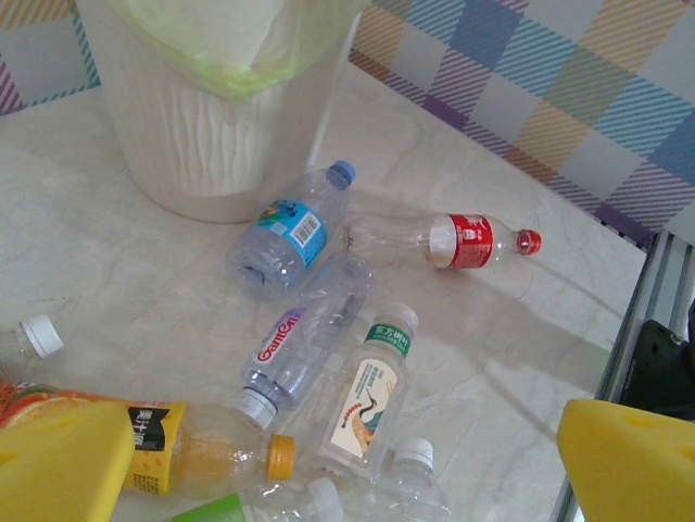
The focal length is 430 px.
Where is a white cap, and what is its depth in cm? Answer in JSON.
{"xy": [39, 331], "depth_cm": 31.2}
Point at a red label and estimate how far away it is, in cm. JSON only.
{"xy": [474, 228], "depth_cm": 46.2}
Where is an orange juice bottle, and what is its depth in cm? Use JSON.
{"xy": [197, 450], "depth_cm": 28.5}
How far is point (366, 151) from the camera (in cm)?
60.3
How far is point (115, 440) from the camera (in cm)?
8.6
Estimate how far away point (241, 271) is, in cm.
39.8
